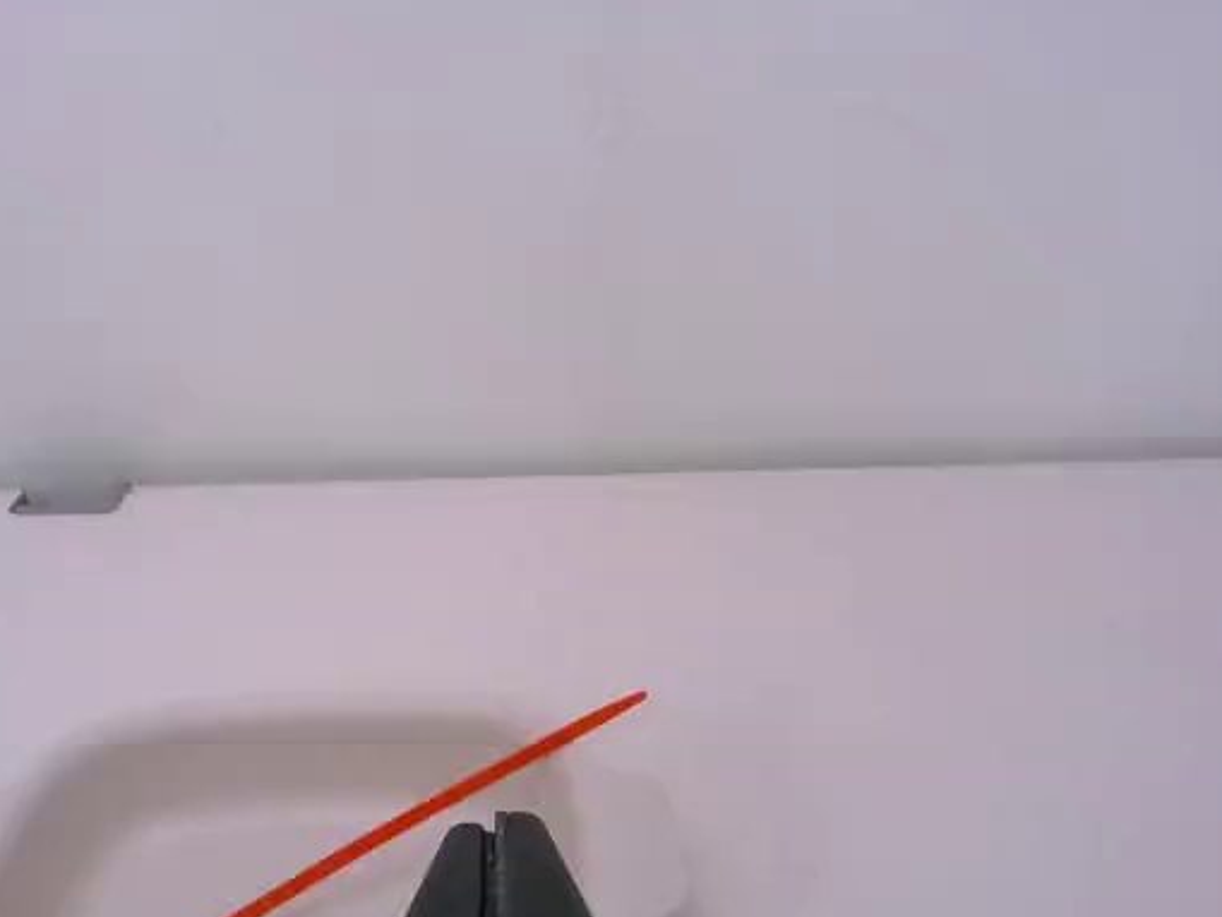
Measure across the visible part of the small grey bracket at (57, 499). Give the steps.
Physical size ≈ 6.7 cm
Edges: (15, 499), (121, 499)
Apparent size = 121 − 15 = 106 px
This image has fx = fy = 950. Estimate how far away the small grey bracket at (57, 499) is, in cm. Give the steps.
Depth = focal length × physical size ÷ apparent size = 950 × 6.7 ÷ 106 = 60.0 cm
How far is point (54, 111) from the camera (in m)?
0.49
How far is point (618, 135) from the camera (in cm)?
50.9
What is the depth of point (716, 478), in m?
0.57
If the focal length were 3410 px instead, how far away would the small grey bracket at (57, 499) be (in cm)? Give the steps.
Depth = focal length × physical size ÷ apparent size = 3410 × 6.7 ÷ 106 = 215.5 cm
